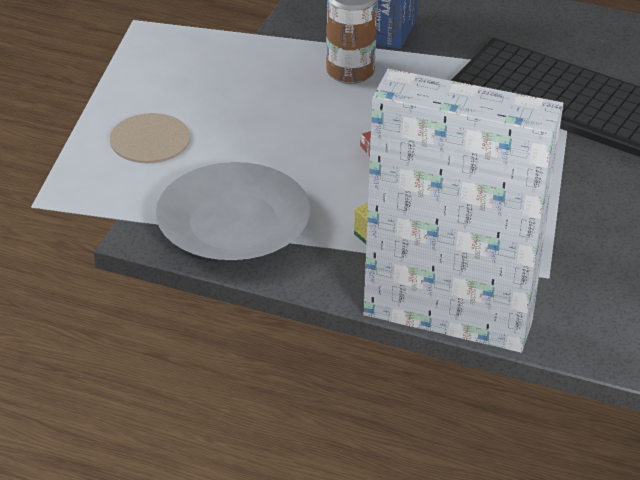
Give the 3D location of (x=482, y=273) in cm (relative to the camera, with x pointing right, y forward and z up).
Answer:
(17.1, 158.0, -3.5)

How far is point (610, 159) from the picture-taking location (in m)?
1.90

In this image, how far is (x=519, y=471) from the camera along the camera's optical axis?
8.679 feet

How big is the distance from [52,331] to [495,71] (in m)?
1.23

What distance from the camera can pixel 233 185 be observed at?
1.84 metres

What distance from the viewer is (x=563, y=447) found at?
2.69 metres

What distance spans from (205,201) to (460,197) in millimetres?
406

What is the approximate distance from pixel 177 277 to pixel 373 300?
23.8cm

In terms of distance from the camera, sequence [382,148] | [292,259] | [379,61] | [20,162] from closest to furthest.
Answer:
[382,148]
[292,259]
[379,61]
[20,162]

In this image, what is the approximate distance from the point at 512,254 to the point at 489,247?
0.03 metres

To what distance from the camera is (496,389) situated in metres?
2.80

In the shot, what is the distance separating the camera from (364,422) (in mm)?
2730

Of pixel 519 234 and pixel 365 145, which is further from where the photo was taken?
pixel 365 145

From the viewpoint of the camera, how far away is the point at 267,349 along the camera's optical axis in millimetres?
2871

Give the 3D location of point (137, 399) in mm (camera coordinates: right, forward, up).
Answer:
(-337, 2768, -294)

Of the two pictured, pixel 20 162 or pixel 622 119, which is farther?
pixel 20 162

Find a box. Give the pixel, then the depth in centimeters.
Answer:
[458, 206], 153.4 centimeters

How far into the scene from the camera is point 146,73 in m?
2.03
